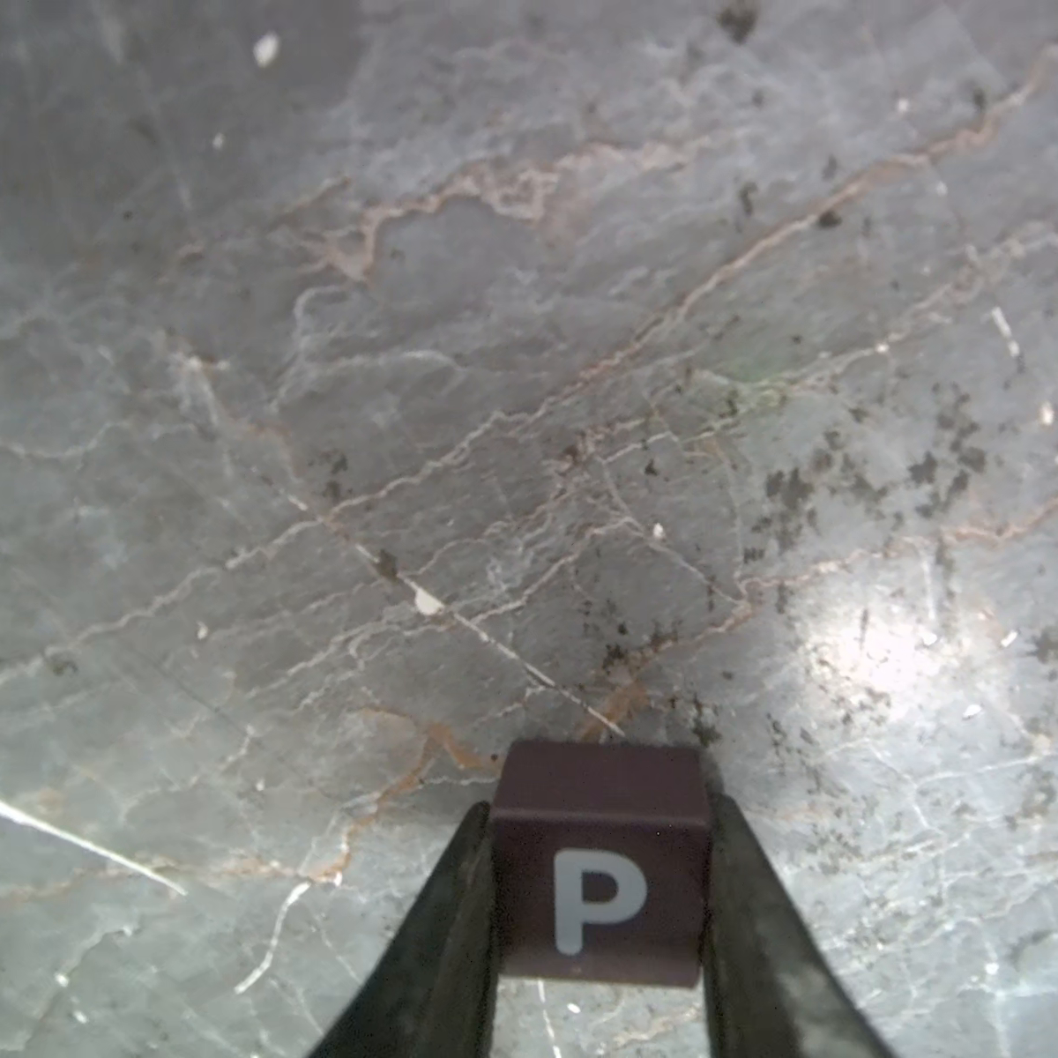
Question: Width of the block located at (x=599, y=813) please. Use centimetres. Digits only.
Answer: 3.0

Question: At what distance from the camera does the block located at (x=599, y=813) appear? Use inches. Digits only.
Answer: 3.2

